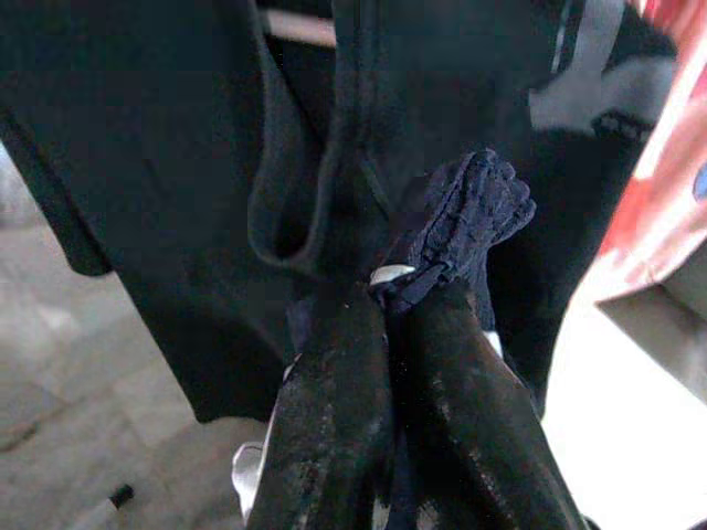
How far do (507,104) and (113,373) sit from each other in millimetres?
877

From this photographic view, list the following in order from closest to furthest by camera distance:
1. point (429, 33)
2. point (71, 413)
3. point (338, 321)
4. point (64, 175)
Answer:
point (338, 321) → point (429, 33) → point (64, 175) → point (71, 413)

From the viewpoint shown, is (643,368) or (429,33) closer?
(429,33)

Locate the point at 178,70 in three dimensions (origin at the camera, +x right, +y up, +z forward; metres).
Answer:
(-0.088, 0.097, 0.220)

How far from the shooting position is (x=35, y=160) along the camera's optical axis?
0.295 meters

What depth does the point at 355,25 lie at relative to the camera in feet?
0.599

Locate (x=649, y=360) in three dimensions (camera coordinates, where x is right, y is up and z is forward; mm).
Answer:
(546, -175, 839)

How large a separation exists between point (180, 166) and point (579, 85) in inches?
8.65

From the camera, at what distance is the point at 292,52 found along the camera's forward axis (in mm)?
208

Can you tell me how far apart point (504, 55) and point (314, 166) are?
0.354ft

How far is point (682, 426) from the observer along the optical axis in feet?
2.575

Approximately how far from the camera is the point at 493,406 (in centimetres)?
5.8

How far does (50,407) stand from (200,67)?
85.7 cm

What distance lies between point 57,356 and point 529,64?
96.5 cm

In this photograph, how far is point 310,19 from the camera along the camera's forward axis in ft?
0.642

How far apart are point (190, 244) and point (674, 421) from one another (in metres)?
0.869

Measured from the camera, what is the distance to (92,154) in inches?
10.86

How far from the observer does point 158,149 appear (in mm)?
263

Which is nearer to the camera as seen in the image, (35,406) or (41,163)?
(41,163)

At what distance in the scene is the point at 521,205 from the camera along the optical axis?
0.314 feet

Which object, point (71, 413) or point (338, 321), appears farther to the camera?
point (71, 413)

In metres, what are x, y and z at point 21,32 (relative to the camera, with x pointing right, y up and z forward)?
(-0.162, 0.114, 0.217)

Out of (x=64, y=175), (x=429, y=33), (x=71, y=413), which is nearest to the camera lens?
(x=429, y=33)
